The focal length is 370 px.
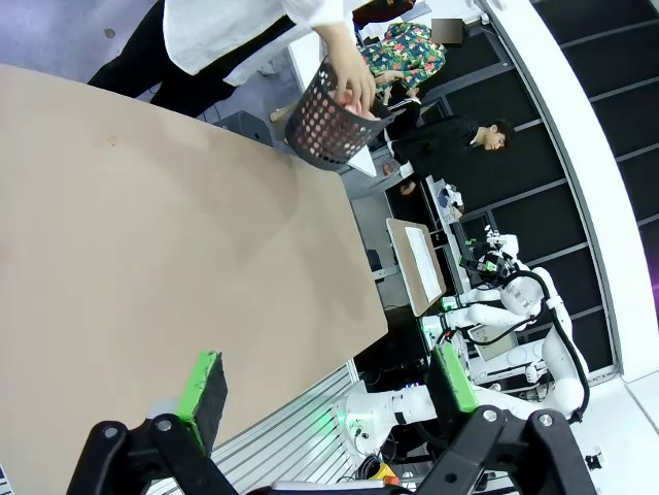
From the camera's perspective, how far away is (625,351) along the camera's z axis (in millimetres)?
3381

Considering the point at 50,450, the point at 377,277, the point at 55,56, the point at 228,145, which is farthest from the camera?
the point at 377,277

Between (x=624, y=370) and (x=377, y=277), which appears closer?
(x=377, y=277)

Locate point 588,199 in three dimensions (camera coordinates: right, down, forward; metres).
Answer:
(3.003, -0.619, 3.558)

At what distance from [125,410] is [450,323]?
6.499 feet

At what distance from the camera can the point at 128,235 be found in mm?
486

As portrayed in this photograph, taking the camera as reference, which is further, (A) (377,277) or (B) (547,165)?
(B) (547,165)

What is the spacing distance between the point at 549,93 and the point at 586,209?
144.7 centimetres

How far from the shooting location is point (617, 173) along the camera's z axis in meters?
3.37

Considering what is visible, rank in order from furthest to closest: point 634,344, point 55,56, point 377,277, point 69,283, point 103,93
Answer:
1. point 634,344
2. point 377,277
3. point 55,56
4. point 103,93
5. point 69,283

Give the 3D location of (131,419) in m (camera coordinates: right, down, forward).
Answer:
(-0.250, 0.211, 0.397)

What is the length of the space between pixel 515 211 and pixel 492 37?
2.27 metres

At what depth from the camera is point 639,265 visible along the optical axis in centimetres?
330.1

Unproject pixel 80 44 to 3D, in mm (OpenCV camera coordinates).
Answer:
(-1246, -1047, 1372)

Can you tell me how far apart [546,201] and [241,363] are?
174.17 inches

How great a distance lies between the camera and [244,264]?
2.320 ft

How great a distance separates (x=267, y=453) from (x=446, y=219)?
402.1cm

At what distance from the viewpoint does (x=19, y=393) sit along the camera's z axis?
0.28 meters

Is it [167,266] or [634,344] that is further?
[634,344]

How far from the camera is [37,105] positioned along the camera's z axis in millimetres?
377

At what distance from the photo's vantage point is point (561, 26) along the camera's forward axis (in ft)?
11.20

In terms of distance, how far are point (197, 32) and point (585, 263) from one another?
4.60 meters

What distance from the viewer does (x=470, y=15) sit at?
149.30 inches
